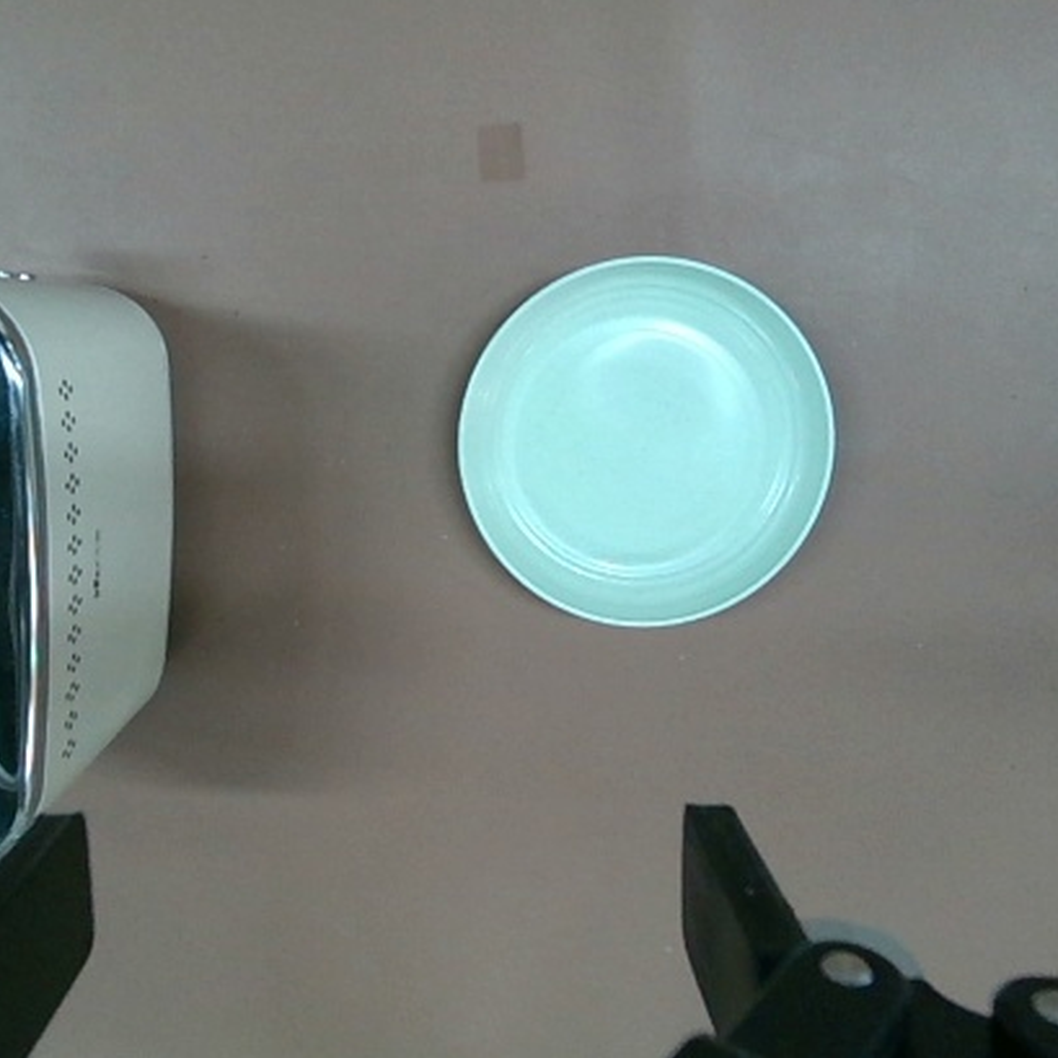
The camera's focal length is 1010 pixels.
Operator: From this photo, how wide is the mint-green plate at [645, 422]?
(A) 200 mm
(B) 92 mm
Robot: A
